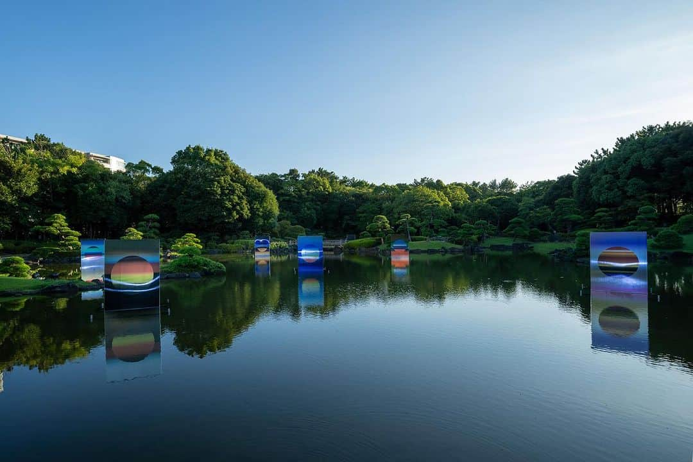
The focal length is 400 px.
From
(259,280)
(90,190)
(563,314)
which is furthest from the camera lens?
(90,190)

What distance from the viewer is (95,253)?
18.5 m

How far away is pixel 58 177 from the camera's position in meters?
32.6

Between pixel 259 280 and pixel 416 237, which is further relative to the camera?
pixel 416 237

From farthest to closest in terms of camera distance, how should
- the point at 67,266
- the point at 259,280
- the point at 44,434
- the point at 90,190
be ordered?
the point at 90,190, the point at 67,266, the point at 259,280, the point at 44,434

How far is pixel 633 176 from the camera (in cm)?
3362

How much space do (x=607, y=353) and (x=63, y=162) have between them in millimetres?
41161

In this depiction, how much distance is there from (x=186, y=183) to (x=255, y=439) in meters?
38.7

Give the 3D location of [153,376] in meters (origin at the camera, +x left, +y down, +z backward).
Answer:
(3.08, 2.32, -6.45)

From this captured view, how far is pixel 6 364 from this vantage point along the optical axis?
6992mm

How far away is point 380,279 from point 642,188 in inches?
1040

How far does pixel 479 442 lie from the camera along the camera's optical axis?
4.33 m

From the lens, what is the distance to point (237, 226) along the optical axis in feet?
131

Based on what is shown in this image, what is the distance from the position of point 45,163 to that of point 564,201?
4579 cm

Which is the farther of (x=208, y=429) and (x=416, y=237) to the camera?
(x=416, y=237)

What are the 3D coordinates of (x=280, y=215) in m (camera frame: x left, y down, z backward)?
(7.86, -1.78, -47.75)

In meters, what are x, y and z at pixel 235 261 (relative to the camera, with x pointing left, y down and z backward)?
(7.75, 2.13, -28.25)

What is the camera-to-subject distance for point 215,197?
37469mm

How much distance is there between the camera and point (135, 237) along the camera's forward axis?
86.9 ft

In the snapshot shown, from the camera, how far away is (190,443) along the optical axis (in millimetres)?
4375

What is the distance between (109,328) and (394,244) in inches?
1102

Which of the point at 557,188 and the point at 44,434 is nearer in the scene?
the point at 44,434

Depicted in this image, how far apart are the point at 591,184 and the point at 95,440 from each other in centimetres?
4144
